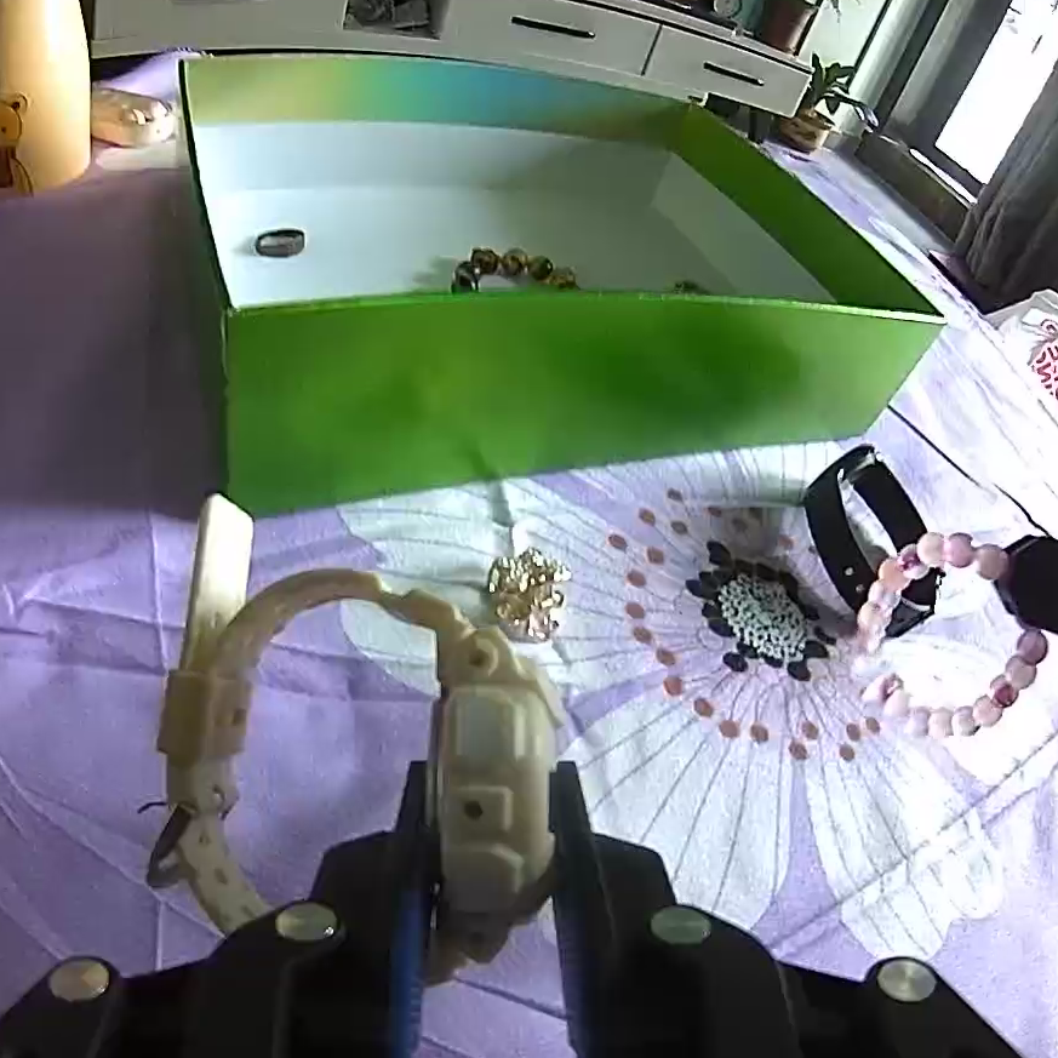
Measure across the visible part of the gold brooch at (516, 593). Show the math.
Real size ≈ 2.3 cm
Endpoints: (482, 588), (566, 602)
Apparent size = √((566 − 482)² + (602 − 588)²) = 85 px
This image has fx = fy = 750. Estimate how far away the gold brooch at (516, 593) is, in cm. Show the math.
Distance = focal length × real size / apparent size = 750 × 2.3 / 85 = 20.3 cm
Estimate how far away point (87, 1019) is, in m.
0.058
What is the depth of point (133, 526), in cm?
19.1
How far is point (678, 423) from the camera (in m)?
0.243
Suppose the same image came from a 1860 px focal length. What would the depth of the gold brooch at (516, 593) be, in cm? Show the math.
Distance = focal length × real size / apparent size = 1860 × 2.3 / 85 = 50.3 cm
